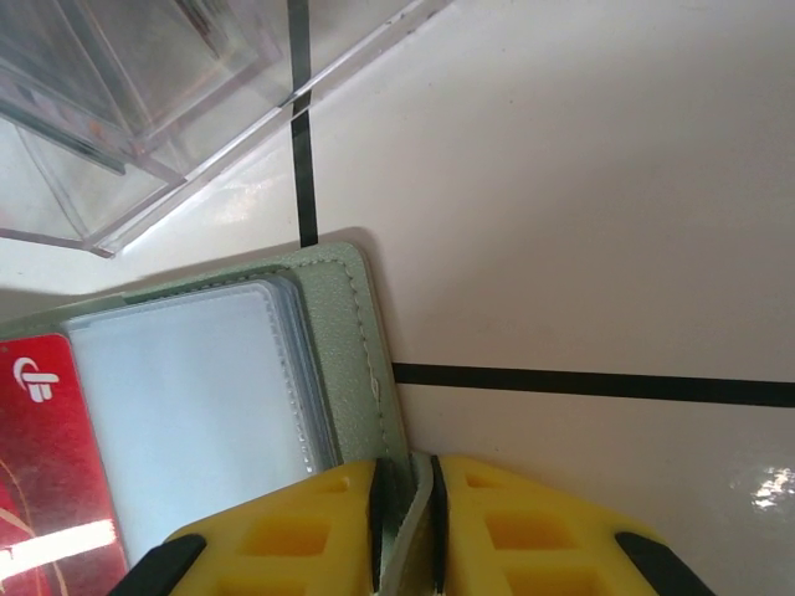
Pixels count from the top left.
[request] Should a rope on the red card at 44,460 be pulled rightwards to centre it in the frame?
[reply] Yes
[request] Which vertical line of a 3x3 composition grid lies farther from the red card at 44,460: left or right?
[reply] Right
